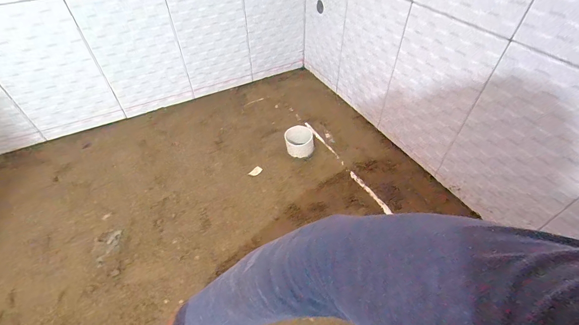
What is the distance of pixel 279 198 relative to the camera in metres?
0.823

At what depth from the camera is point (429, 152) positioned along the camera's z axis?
2.618ft

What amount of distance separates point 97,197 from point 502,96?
1.060 m

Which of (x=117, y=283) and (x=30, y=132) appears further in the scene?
(x=30, y=132)

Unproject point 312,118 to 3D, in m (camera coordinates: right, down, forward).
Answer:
(0.085, -0.165, 1.064)

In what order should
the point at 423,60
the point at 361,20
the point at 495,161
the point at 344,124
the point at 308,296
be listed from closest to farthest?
the point at 308,296 < the point at 495,161 < the point at 423,60 < the point at 361,20 < the point at 344,124

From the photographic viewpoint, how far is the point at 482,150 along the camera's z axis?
0.646 metres

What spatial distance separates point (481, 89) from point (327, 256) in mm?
575

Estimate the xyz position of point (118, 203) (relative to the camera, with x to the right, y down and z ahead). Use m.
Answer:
(-0.495, 0.119, 0.816)

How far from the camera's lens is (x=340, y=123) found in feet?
3.443

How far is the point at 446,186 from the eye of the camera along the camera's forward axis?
0.798 m

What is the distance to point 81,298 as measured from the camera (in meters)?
0.632

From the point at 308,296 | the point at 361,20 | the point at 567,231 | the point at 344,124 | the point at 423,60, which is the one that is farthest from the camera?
the point at 344,124

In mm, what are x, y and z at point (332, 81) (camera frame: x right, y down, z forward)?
(174, -328, 1138)

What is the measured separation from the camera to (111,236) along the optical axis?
2.432ft

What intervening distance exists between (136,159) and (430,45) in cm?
91.9

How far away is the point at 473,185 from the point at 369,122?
16.19 inches

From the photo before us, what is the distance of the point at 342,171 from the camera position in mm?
885

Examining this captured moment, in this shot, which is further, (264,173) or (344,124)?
(344,124)

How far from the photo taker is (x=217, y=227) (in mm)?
750

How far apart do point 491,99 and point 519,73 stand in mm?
71

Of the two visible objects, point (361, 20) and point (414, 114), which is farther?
point (361, 20)

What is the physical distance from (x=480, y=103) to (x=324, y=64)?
0.656m
